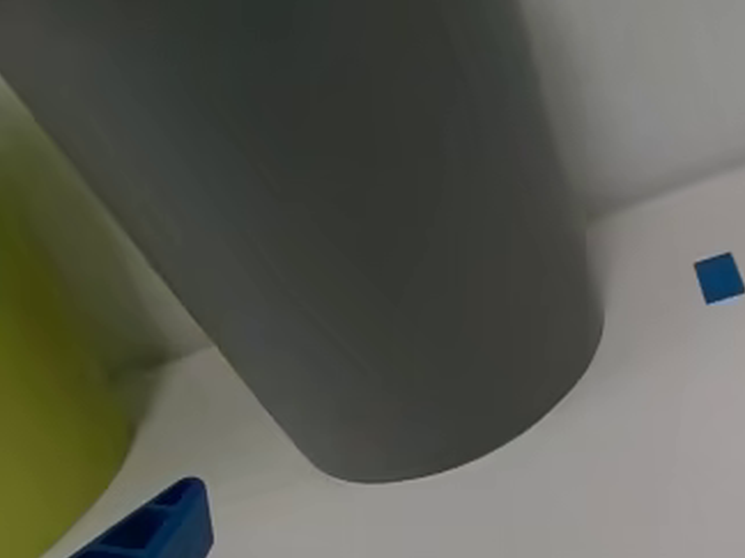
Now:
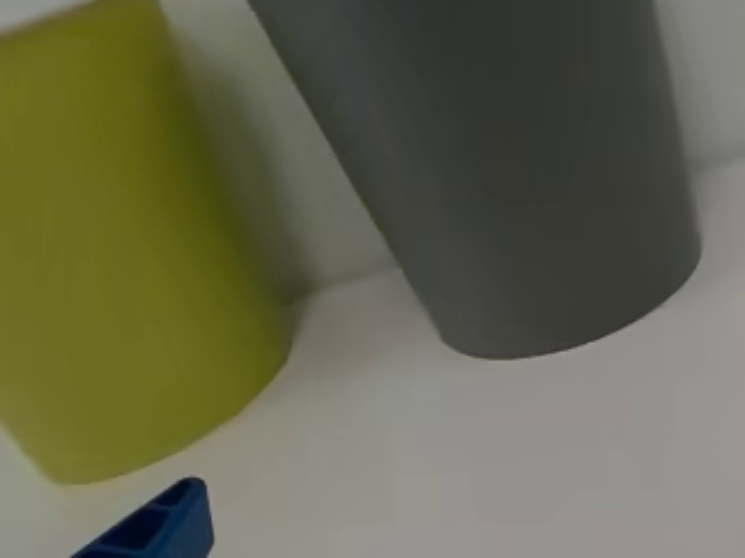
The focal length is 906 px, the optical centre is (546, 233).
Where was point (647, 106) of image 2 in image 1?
[522, 176]
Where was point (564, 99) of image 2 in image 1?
[411, 184]
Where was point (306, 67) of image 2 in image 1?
[77, 151]
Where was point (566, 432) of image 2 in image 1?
out of view
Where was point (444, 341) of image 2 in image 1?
[299, 448]
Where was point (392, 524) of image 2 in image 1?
out of view
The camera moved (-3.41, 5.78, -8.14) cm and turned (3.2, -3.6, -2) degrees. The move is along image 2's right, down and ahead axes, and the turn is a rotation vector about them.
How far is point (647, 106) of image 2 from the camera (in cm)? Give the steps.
Match in image 1: (522, 176)
Lens distortion: small
Without the rotation = (522, 176) rotated by (-3.2, 3.6, 2) degrees = (580, 227)
Parallax in y = 227 - 106 = 121 px
Pixels from centre = 227 - 233 = -6 px
Depth = (focal length · move down - pixels from centre · move ahead) / parallax = (906 · 5.78 - (-6) · (-8.14)) / 121 = (5236.68 - 48.84) / 121 = 5187.84 / 121 = 42.9 cm
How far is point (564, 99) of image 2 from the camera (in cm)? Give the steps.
Match in image 1: (411, 184)
Lens distortion: small
Without the rotation = (411, 184) rotated by (-3.2, 3.6, 2) degrees = (470, 231)
Parallax in y = 231 - 99 = 132 px
Pixels from centre = 231 - 233 = -2 px
Depth = (focal length · move down - pixels from centre · move ahead) / parallax = (906 · 5.78 - (-2) · (-8.14)) / 132 = (5236.68 - 16.28) / 132 = 5220.4 / 132 = 39.5 cm
